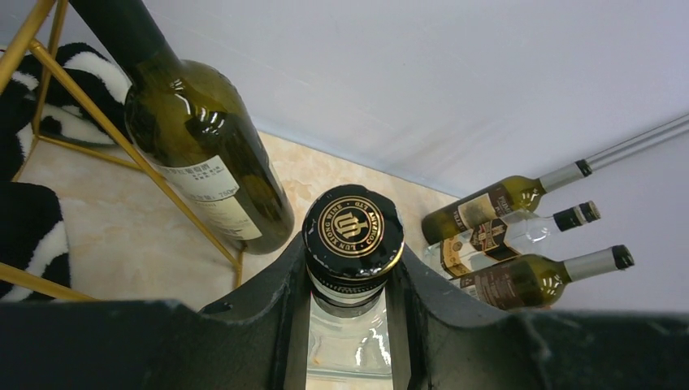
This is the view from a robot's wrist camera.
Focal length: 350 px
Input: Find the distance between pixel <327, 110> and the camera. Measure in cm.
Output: 51.5 cm.
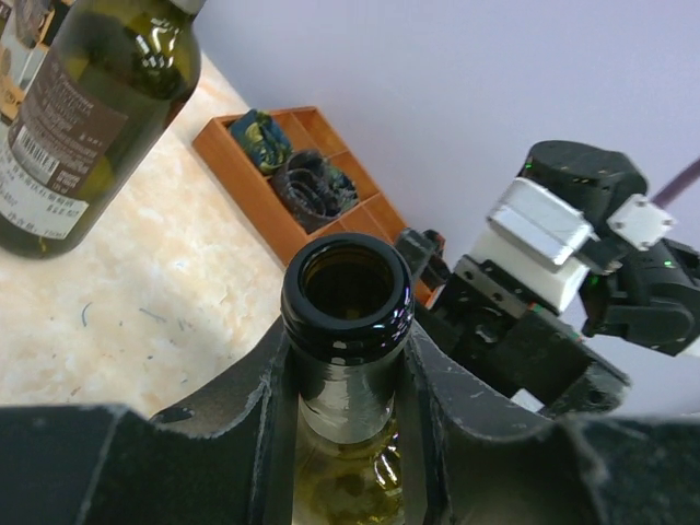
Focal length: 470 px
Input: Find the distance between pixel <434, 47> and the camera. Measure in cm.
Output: 66.3 cm.
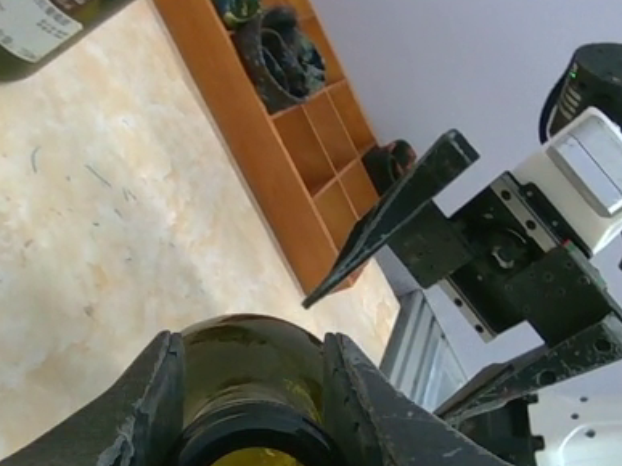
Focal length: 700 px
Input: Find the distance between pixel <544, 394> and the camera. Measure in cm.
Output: 62.1 cm.
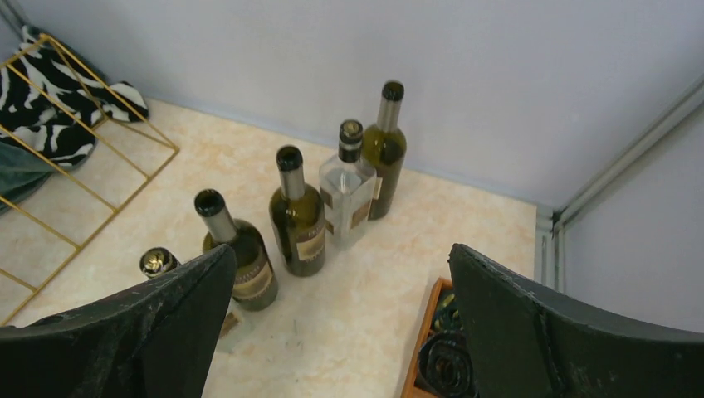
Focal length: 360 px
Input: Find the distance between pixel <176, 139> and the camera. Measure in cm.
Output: 76.2 cm.
